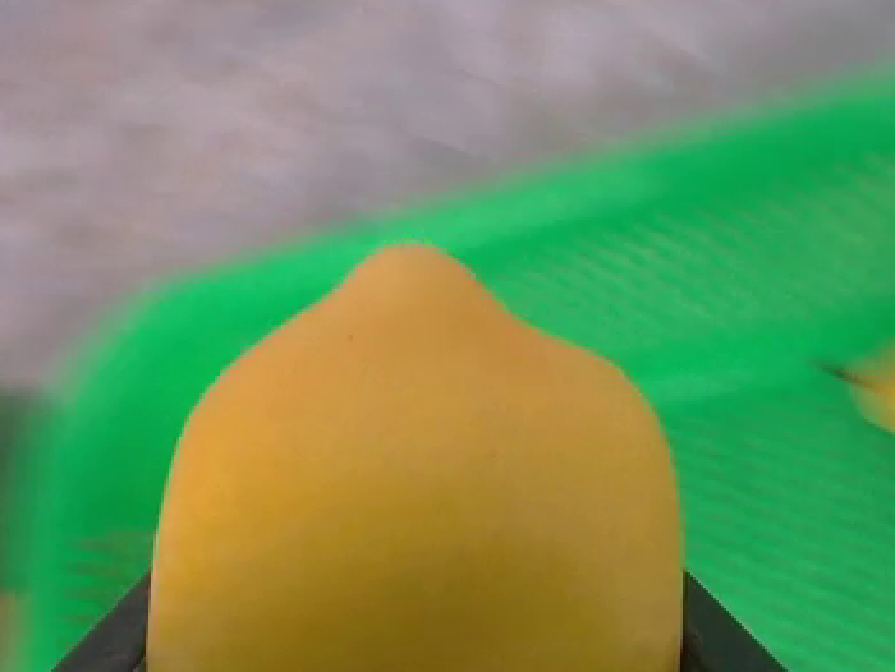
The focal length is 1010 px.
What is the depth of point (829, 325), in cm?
28.7
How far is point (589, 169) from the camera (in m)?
0.25
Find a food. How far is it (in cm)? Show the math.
Position in the image: (420, 583)
Edge pixels: (157, 545), (678, 545)
Apparent size = 678 - 157 = 521 px
Physical size ≈ 3.9 cm
Depth = focal length · physical size / apparent size = 1010 · 3.9 / 521 = 7.6 cm
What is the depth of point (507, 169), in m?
0.38
